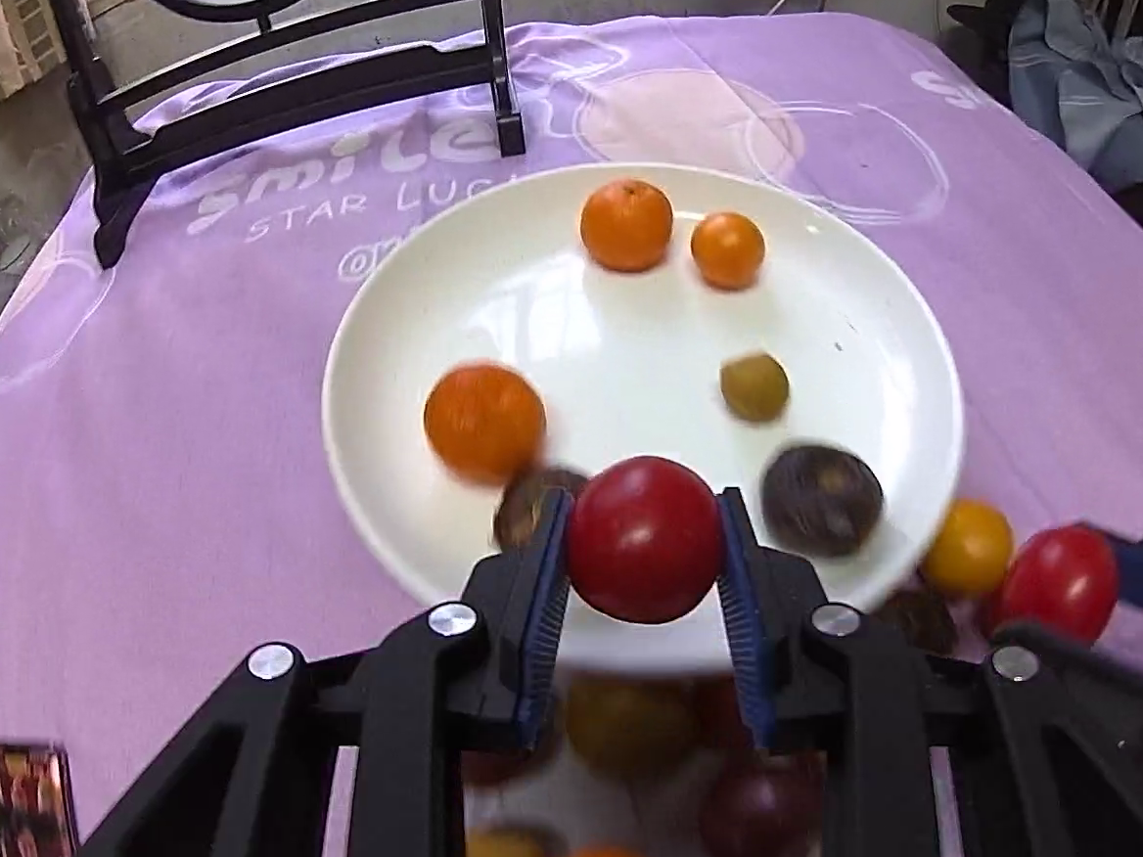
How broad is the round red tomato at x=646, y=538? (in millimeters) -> A grasp on the round red tomato at x=646, y=538 requires a jaw opening of about 28 mm.
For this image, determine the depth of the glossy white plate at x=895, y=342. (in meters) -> From where the picture was taken, the glossy white plate at x=895, y=342 is about 0.254 m away.
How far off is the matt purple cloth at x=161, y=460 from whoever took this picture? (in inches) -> From the viewpoint of this photo, the matt purple cloth at x=161, y=460 is 8.7 in away.
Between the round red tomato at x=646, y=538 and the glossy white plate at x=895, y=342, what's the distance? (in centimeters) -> The glossy white plate at x=895, y=342 lies at a distance from the round red tomato at x=646, y=538 of about 19.4 cm.
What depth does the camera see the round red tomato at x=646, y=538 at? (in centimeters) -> The camera sees the round red tomato at x=646, y=538 at a depth of 10.2 cm.
